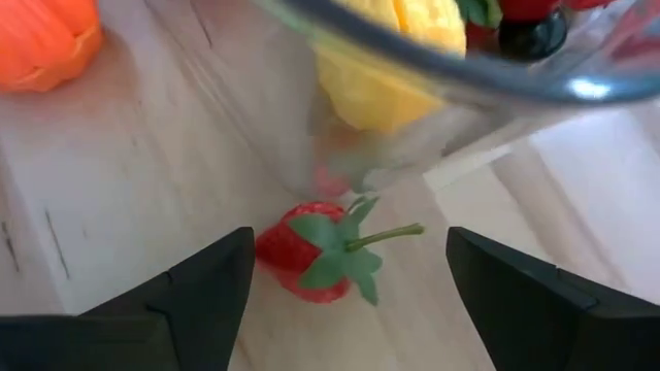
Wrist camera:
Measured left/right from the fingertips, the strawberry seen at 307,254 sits 1.6 centimeters to the left.
